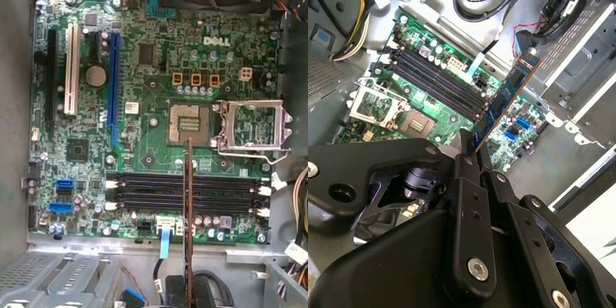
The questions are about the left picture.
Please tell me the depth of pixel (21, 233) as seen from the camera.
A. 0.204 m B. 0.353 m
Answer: B
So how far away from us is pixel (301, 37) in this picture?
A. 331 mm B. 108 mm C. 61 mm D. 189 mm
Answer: A
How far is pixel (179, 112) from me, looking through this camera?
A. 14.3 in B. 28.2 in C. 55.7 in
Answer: A
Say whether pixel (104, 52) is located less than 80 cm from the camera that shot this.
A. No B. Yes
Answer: B
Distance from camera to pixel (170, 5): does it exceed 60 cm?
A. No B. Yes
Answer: A
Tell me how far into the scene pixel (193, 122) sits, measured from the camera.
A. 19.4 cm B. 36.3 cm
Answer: B
